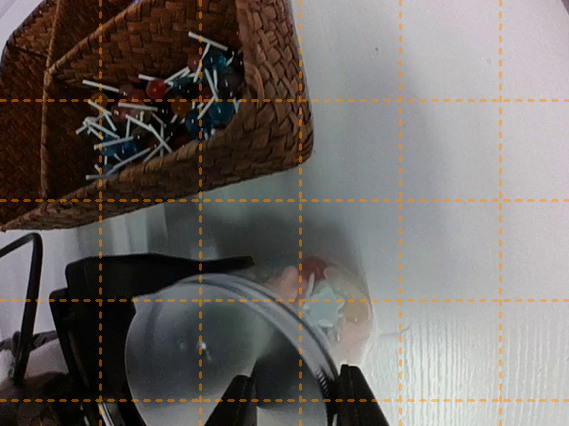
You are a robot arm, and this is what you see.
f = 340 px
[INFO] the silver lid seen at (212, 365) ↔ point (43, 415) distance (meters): 0.06
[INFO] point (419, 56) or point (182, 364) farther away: point (419, 56)
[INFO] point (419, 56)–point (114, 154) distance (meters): 0.21
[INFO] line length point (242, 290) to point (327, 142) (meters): 0.12
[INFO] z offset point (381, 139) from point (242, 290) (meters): 0.08
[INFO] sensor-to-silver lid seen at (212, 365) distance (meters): 0.10
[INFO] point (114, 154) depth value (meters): 0.21
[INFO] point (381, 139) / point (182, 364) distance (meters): 0.15
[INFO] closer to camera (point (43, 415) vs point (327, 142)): point (43, 415)
